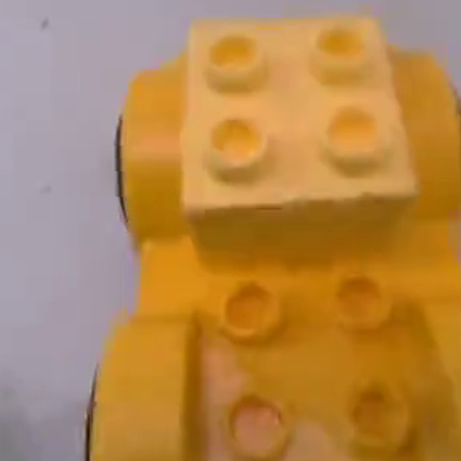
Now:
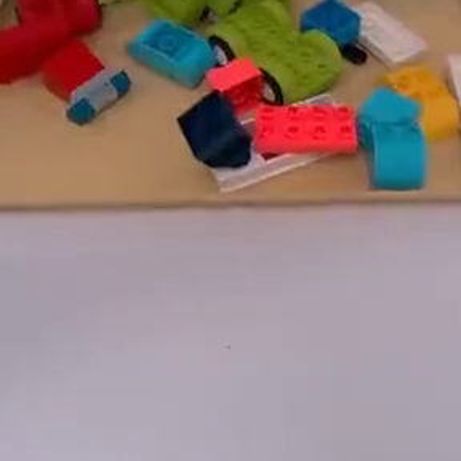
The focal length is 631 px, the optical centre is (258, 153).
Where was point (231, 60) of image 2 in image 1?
out of view
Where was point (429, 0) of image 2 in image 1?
out of view
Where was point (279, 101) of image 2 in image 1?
out of view
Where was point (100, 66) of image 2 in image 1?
out of view
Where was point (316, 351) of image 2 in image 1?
out of view
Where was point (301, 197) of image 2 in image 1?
out of view
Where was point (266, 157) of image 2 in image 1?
out of view
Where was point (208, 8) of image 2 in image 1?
out of view
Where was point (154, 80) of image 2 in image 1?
out of view
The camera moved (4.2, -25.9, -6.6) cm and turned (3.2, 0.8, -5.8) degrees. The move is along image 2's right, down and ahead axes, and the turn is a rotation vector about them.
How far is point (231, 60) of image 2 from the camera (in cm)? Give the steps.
Match in image 1: out of view, so can't triangulate
Depth ≈ 44.4 cm
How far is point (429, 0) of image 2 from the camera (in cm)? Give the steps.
Match in image 1: out of view, so can't triangulate
Depth ≈ 51.3 cm
